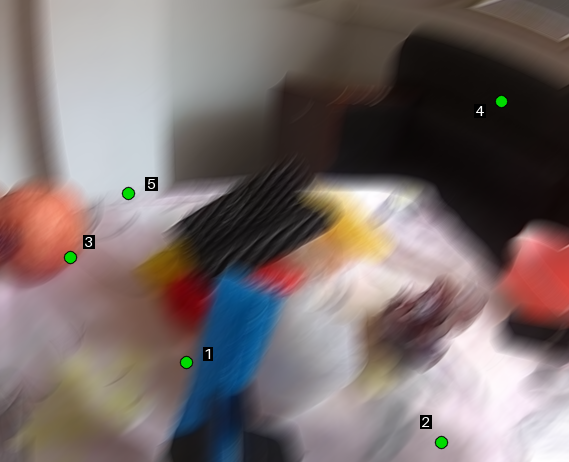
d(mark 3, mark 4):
122.9 centimetres
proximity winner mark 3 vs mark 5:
mark 3
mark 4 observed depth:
99.3 centimetres
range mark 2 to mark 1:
17.3 centimetres
